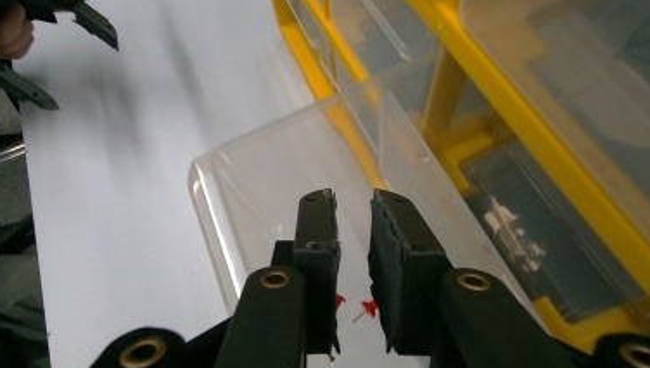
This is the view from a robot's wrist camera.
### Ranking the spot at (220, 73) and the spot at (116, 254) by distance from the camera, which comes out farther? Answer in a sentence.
In this photo, of the spot at (220, 73) and the spot at (116, 254), the more distant one is the spot at (220, 73).

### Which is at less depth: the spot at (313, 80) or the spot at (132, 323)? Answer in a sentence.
For the spot at (313, 80) versus the spot at (132, 323), closer to the camera is the spot at (132, 323).

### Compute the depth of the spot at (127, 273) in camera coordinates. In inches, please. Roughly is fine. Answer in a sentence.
The image puts the spot at (127, 273) at a depth of 13 in.

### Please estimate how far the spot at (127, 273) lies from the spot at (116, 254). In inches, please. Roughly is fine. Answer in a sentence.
From the spot at (127, 273) to the spot at (116, 254) it is 1 in.

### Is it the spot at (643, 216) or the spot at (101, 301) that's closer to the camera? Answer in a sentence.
In the depth comparison of the spot at (643, 216) and the spot at (101, 301), the closer one is the spot at (643, 216).

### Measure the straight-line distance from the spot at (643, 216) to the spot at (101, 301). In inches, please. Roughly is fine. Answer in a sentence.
From the spot at (643, 216) to the spot at (101, 301) it is 14 in.

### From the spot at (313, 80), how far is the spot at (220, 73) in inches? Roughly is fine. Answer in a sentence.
The distance of the spot at (313, 80) from the spot at (220, 73) is about 5 in.

